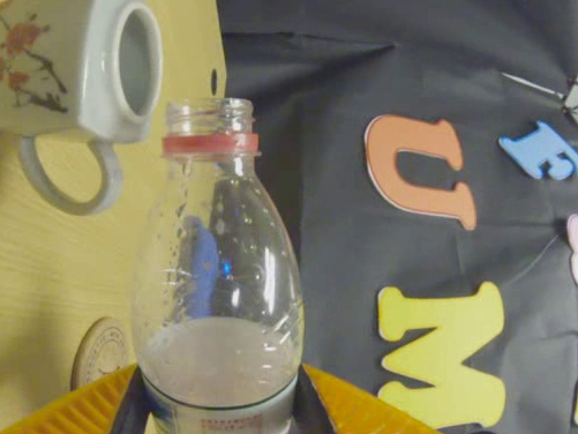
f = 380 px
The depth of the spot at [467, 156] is 969 mm.
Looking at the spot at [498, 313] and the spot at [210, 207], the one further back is the spot at [498, 313].
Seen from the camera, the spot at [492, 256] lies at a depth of 808 mm.
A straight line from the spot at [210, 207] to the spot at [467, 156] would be 1036 mm long.
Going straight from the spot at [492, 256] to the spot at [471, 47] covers 875 mm.
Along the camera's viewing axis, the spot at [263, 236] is 113 mm out.
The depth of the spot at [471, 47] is 1117 mm.
